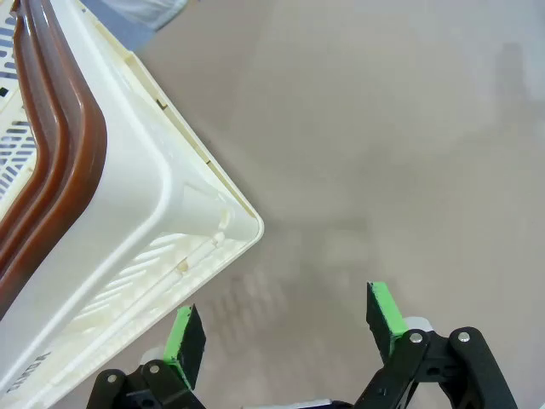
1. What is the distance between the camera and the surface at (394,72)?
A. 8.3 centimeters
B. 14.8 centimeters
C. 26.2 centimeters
C.
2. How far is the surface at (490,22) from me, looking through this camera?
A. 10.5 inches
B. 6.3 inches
A.
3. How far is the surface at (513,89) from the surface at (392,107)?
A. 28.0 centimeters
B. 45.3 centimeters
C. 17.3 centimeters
C.
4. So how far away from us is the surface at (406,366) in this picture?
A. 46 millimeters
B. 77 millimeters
B.
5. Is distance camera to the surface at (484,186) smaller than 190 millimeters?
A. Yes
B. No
B.
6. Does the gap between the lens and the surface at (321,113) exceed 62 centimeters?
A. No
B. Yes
A.
